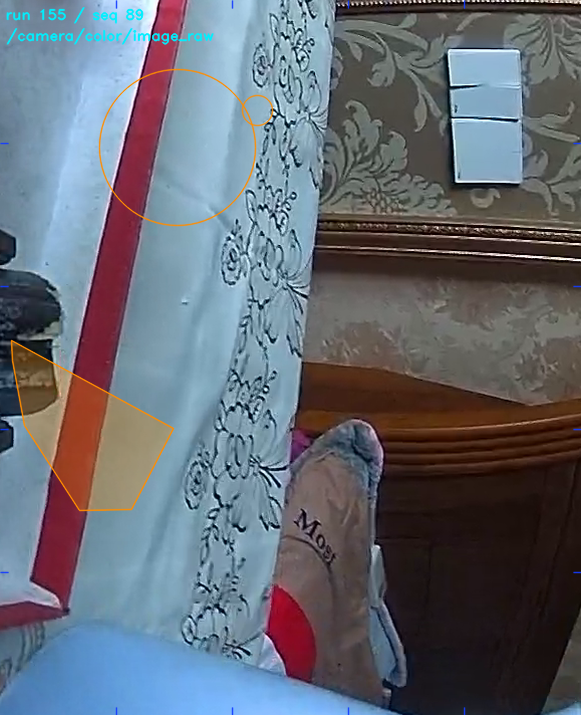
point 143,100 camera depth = 25 centimeters
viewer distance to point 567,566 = 129 centimeters
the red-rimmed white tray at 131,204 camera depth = 25 centimeters
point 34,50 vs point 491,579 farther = point 491,579
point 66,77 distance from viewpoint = 25 centimeters
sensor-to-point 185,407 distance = 37 centimeters
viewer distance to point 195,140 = 35 centimeters
